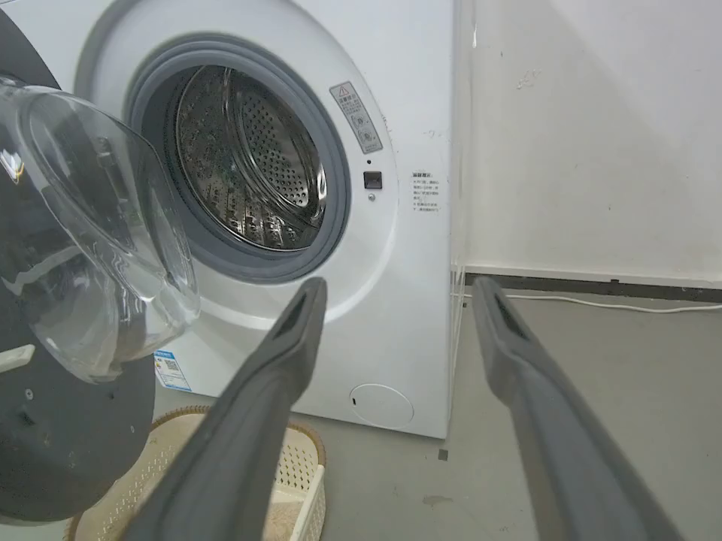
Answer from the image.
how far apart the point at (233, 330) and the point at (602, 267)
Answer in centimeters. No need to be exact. Approximately 90 cm.
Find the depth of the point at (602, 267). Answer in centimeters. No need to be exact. Maybe 93 cm.
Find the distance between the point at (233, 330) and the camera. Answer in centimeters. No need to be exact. The point at (233, 330) sits about 65 cm away.
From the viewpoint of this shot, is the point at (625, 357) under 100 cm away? Yes
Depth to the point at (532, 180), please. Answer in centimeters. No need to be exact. It's 88 cm away.
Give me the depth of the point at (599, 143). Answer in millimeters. I'd say 792 mm.
